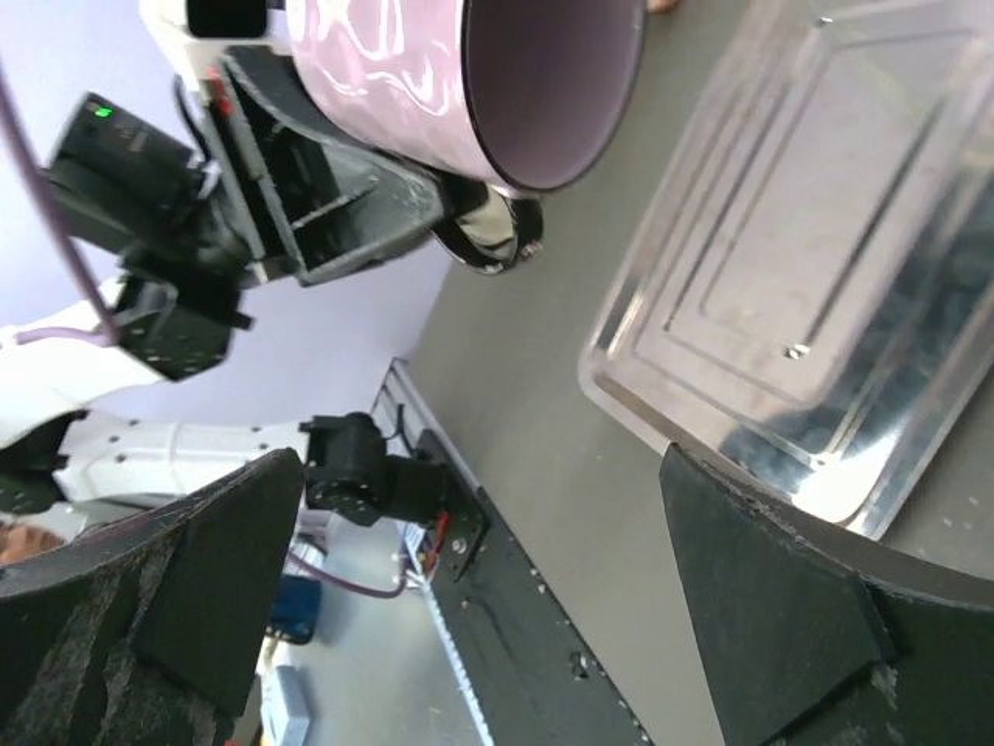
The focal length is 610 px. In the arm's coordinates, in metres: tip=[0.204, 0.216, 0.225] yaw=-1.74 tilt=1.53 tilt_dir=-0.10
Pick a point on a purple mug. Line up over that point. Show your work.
Purple mug: at (494, 92)
Going straight down, the gripper lands at: (918, 593)
Error right in the picture: about 0.017 m (measured parallel to the ground, though from here the point appears left of the landing spot)
Error up in the picture: about 0.134 m
Picture right, in the arm's axes = (cos(yaw), sin(yaw)) = (cos(-1.74), sin(-1.74)) = (-0.168, -0.986)
Picture up, in the arm's axes = (-sin(yaw), cos(yaw)) = (0.986, -0.168)
Move = error right * picture right + error up * picture up = 0.017 * (-0.168, -0.986) + 0.134 * (0.986, -0.168) = (0.129, -0.039) m
New position = tip + move = (0.204, 0.216) + (0.129, -0.039) = (0.333, 0.177) m
Distance to move = sqrt(0.129^2 + (-0.039)^2) = 0.135 m
Lined up before moving (within 0.02 m)? 0.135 >= 0.02, so no
